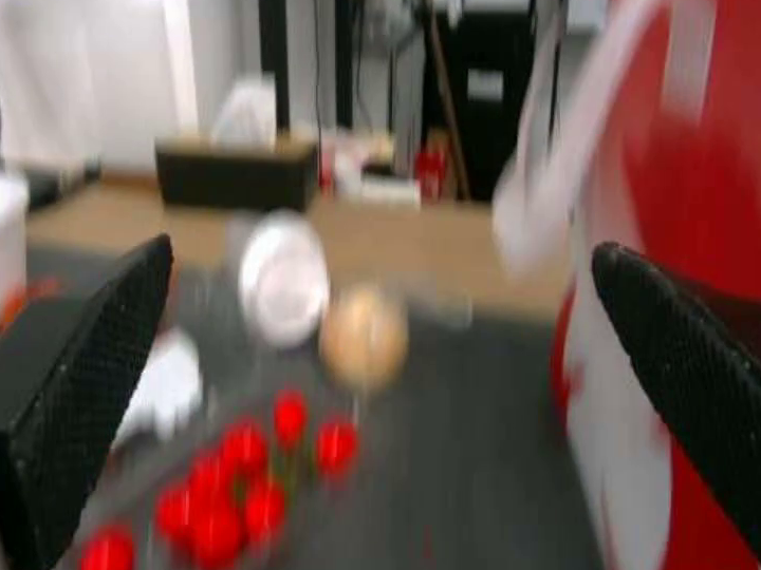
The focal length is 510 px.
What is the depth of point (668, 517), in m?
0.217
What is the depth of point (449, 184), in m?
2.899
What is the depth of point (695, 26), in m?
0.181
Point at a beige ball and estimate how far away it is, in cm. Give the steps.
Pixel: (365, 330)
Endpoints: (320, 339), (407, 339)
Span in pixels = 407 - 320 = 87 px
Real span: about 7.6 cm
Depth = focal length * real span / span in pixels = 510 * 7.6 / 87 = 44.6 cm
